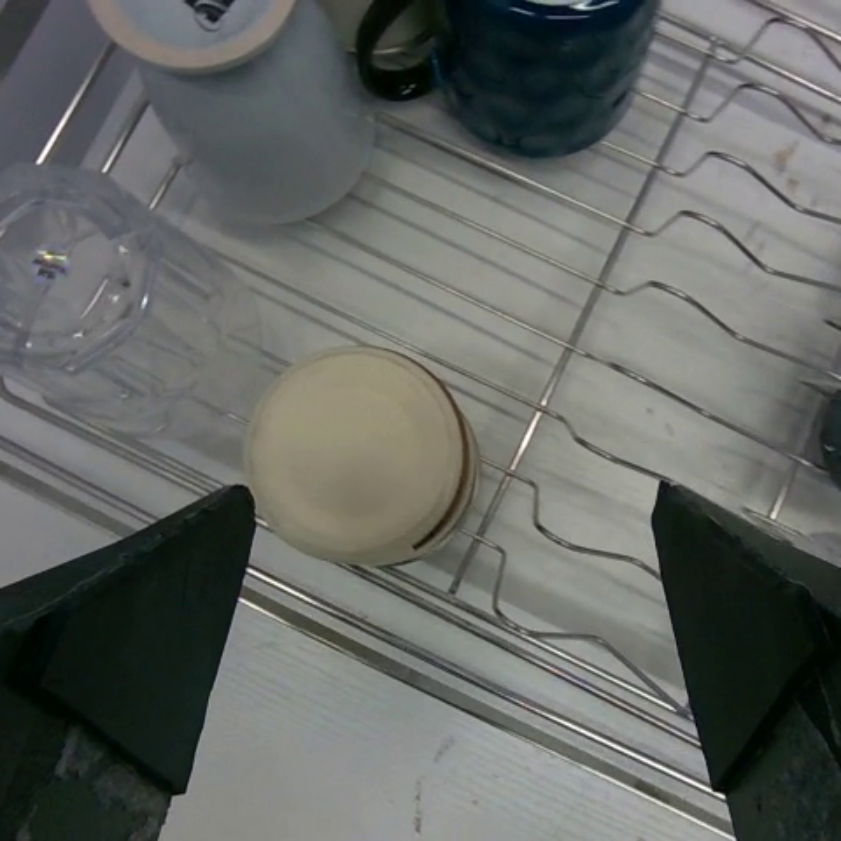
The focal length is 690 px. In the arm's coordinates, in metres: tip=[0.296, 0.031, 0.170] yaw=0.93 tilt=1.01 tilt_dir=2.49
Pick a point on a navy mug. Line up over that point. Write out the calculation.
Navy mug: pixel (544, 60)
Where the gripper would land: (453, 540)
Offset right in the image ≈ 0.031 m
Offset up in the image ≈ 0.161 m
Image right, in the arm's axes = (cos(yaw), sin(yaw)) = (cos(0.93), sin(0.93)) = (0.598, 0.802)
Image up, in the arm's axes = (-sin(yaw), cos(yaw)) = (-0.802, 0.598)
Move = offset right × image right + offset up × image up = 0.031 × (0.598, 0.802) + 0.161 × (-0.802, 0.598) = (-0.111, 0.121) m
New position = tip + move = (0.296, 0.031) + (-0.111, 0.121) = (0.185, 0.152) m
Length of the move = √((-0.111)² + 0.121²) = 0.164 m
Already lined up (within 0.02 m)? 0.164 ≥ 0.02, so no
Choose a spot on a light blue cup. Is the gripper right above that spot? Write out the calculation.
Light blue cup: pixel (247, 97)
Where the gripper would land: (453, 540)
Offset right in the image ≈ -0.067 m
Offset up in the image ≈ 0.142 m
Image right, in the arm's axes = (cos(yaw), sin(yaw)) = (cos(0.93), sin(0.93)) = (0.598, 0.802)
Image up, in the arm's axes = (-sin(yaw), cos(yaw)) = (-0.802, 0.598)
Move = offset right × image right + offset up × image up = -0.067 × (0.598, 0.802) + 0.142 × (-0.802, 0.598) = (-0.154, 0.031) m
New position = tip + move = (0.296, 0.031) + (-0.154, 0.031) = (0.142, 0.062) m
Length of the move = √((-0.154)² + 0.031²) = 0.157 m
Lined up (within 0.02 m)? 0.157 ≥ 0.02, so no
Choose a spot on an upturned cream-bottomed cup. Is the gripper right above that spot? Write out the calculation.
Upturned cream-bottomed cup: pixel (360, 452)
Where the gripper would land: (453, 540)
Offset right in the image ≈ -0.027 m
Offset up in the image ≈ 0.025 m
Image right, in the arm's axes = (cos(yaw), sin(yaw)) = (cos(0.93), sin(0.93)) = (0.598, 0.802)
Image up, in the arm's axes = (-sin(yaw), cos(yaw)) = (-0.802, 0.598)
Move = offset right × image right + offset up × image up = -0.027 × (0.598, 0.802) + 0.025 × (-0.802, 0.598) = (-0.036, -0.007) m
New position = tip + move = (0.296, 0.031) + (-0.036, -0.007) = (0.260, 0.024) m
Length of the move = √((-0.036)² + (-0.007)²) = 0.037 m
Lined up (within 0.02 m)? 0.037 ≥ 0.02, so no
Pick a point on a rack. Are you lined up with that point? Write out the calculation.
Rack: pixel (614, 282)
Where the gripper would land: (453, 540)
Offset right in the image ≈ 0.073 m
Offset up in the image ≈ 0.119 m
Image right, in the arm's axes = (cos(yaw), sin(yaw)) = (cos(0.93), sin(0.93)) = (0.598, 0.802)
Image up, in the arm's axes = (-sin(yaw), cos(yaw)) = (-0.802, 0.598)
Move = offset right × image right + offset up × image up = 0.073 × (0.598, 0.802) + 0.119 × (-0.802, 0.598) = (-0.052, 0.130) m
New position = tip + move = (0.296, 0.031) + (-0.052, 0.130) = (0.244, 0.161) m
Length of the move = √((-0.052)² + 0.130²) = 0.140 m
Lined up (within 0.02 m)? 0.140 ≥ 0.02, so no
